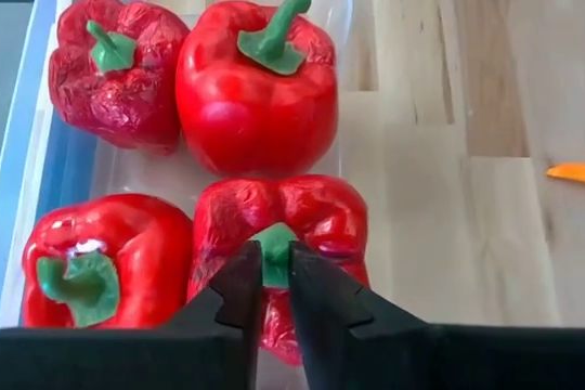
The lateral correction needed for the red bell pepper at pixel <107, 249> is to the left.
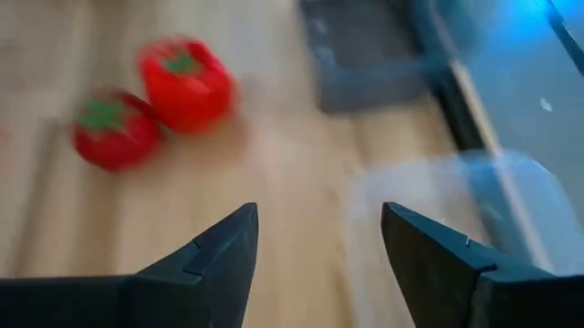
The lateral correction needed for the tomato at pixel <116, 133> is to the left.
